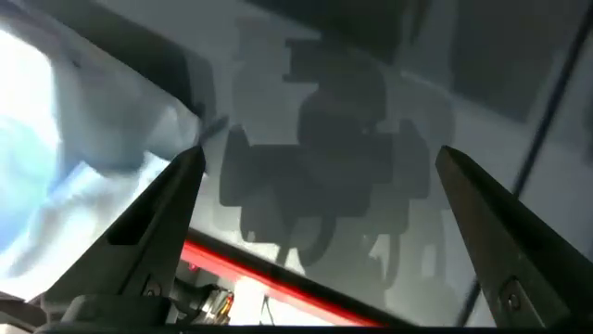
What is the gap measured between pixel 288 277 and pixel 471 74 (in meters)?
0.158

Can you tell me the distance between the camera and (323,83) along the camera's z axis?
0.583 feet

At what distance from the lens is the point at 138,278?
0.073 m

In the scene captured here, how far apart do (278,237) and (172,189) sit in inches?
3.59

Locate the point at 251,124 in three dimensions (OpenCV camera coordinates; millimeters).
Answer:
(-26, -25, 178)

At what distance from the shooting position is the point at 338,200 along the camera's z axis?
17.6cm

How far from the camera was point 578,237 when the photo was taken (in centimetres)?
17.8

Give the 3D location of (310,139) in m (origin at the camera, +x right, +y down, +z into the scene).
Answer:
(0.009, -0.016, 0.177)

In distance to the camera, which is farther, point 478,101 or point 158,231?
point 478,101

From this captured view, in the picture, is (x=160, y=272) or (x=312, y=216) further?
(x=312, y=216)

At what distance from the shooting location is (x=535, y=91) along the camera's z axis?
179 millimetres

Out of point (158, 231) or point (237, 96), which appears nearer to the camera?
point (158, 231)

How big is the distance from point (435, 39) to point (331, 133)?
0.268 feet

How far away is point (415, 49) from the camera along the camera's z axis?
178 millimetres

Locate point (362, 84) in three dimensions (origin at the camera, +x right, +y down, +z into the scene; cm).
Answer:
(3.9, -4.8, 17.8)

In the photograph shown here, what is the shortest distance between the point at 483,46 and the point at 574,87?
0.058m

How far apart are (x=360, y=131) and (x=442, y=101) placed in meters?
0.050

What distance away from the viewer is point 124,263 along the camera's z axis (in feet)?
0.235

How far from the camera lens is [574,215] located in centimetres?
17.8

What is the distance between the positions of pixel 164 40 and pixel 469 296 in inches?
9.05

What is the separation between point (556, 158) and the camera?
0.587 feet
